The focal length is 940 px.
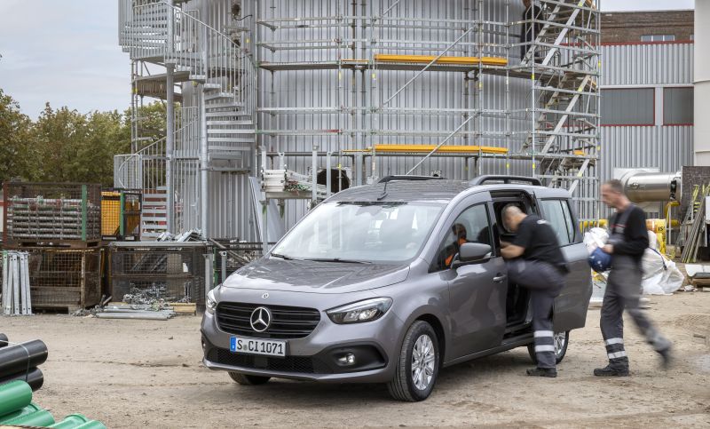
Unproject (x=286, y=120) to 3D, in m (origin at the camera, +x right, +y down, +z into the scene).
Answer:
(-1.80, -2.46, 24.48)

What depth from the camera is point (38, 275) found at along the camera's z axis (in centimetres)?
1612

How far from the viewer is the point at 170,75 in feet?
82.9

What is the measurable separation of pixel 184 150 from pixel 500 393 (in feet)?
58.2

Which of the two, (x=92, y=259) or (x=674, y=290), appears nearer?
(x=92, y=259)

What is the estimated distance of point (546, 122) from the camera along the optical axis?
2602cm

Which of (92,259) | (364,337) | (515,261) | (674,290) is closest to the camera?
(364,337)

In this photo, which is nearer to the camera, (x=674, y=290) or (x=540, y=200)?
(x=540, y=200)

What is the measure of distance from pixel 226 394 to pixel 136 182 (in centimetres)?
2010

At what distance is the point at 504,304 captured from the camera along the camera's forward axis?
950cm

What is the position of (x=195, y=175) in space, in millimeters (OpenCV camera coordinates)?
(-4327, -1061, 25438)

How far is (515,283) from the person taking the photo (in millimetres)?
9680

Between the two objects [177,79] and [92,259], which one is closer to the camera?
[92,259]

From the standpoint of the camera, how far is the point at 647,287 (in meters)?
20.0

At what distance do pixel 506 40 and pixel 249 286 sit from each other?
18684 millimetres

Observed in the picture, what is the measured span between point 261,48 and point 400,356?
17.6 meters

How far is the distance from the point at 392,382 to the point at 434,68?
56.6 ft

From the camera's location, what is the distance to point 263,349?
7.94 meters

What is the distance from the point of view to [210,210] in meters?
25.2

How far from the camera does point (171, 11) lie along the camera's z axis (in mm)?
22531

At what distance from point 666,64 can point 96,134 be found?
37.0 metres

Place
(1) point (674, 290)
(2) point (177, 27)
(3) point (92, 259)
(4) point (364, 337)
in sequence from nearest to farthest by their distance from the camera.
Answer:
(4) point (364, 337)
(3) point (92, 259)
(1) point (674, 290)
(2) point (177, 27)

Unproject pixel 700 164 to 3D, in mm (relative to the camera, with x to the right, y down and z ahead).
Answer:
(14442, -2076, 39125)
